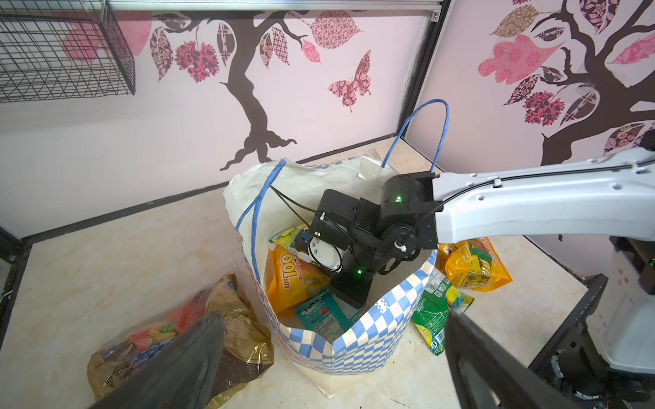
Find the depth of the crinkly orange packet at (x=290, y=283). [cm] 45.4 cm
Find the depth of the glossy brown-red packet at (x=245, y=339). [cm] 36.9 cm
Find the depth of the teal packet at (x=323, y=314). [cm] 44.0 cm
